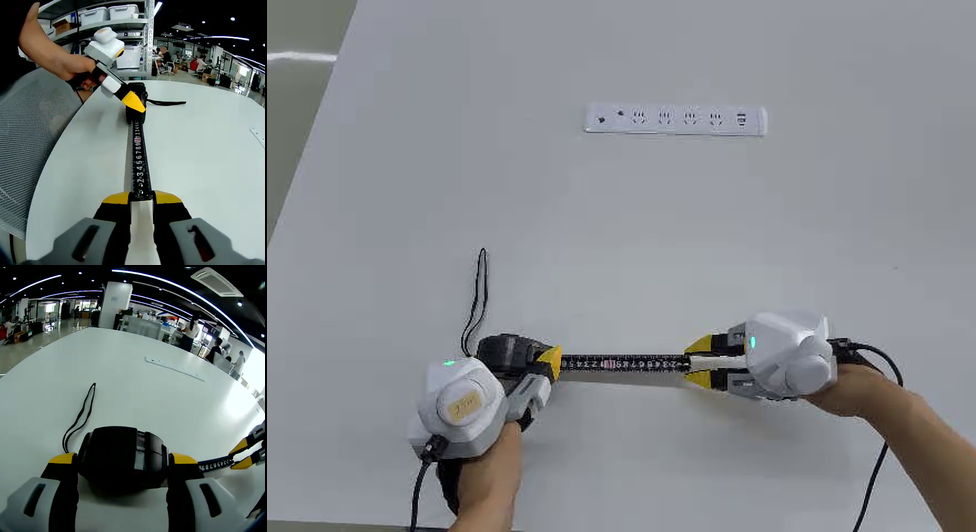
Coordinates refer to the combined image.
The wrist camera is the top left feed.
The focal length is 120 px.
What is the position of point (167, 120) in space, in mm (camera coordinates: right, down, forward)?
(86, -30, 283)

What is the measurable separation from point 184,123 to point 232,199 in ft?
0.689

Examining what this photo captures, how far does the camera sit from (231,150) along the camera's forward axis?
19.1 centimetres

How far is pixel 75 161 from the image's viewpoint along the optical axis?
0.195 meters

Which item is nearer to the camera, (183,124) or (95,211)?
(95,211)

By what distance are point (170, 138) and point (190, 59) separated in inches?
239.16

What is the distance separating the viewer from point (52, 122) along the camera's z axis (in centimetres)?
26.9

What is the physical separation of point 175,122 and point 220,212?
0.225 m

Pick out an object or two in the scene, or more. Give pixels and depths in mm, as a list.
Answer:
- case [136, 117]: 248 mm
- numbered blade [139, 157]: 159 mm

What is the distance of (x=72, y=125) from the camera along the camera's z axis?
0.938 feet

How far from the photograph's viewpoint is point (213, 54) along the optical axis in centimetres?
360.9

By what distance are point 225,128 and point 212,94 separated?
1.076 ft

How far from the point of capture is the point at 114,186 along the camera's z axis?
15.7cm

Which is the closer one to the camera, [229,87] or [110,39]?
[110,39]

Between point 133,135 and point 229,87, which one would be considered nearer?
point 133,135

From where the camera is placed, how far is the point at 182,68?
441.0 cm

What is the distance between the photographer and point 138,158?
0.520 feet

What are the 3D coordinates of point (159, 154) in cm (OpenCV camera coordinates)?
(4.8, 3.9, 20.1)
